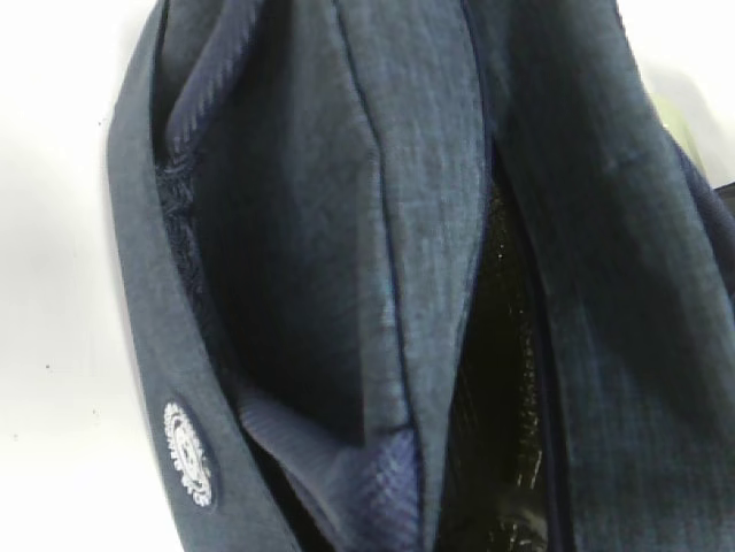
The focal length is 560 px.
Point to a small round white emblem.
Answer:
(186, 454)

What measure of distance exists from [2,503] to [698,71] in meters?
0.51

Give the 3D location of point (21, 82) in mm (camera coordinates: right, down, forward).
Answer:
(-172, -87, 283)

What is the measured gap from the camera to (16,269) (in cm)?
26.9

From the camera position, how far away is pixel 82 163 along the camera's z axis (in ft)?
0.94

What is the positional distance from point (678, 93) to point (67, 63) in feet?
1.33

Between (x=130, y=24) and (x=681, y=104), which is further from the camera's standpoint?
(x=681, y=104)

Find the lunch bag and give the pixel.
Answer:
(436,265)

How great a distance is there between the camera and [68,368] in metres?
0.27

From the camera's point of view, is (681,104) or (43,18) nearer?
(43,18)

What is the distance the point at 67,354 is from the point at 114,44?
158 millimetres

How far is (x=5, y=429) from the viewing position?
25.6 centimetres

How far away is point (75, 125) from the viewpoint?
0.29 m

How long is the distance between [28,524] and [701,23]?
0.54 meters

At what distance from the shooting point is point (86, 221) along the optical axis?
0.923ft

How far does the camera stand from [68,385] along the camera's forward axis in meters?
0.27

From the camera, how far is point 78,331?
0.893 ft

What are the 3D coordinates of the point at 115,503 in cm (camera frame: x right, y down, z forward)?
(-11.7, 11.3, 26.4)

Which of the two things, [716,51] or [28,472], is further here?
[716,51]
